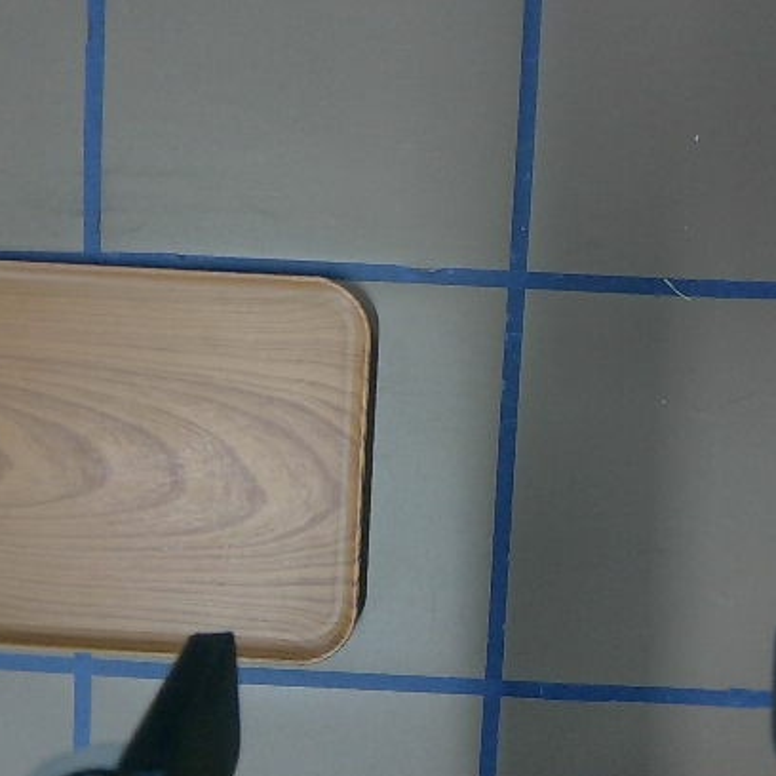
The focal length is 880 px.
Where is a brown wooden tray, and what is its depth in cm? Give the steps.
Position in the image: (86, 457)
Edges: (83, 648), (103, 266)
Span in the image = sqrt((103 - 83)^2 + (648 - 266)^2) = 383 px
Real span: about 22.5 cm
Depth = focal length * real span / span in the image = 880 * 22.5 / 383 = 51.7 cm
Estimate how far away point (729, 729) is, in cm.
52.2
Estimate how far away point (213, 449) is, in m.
0.511
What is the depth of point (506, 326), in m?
0.505
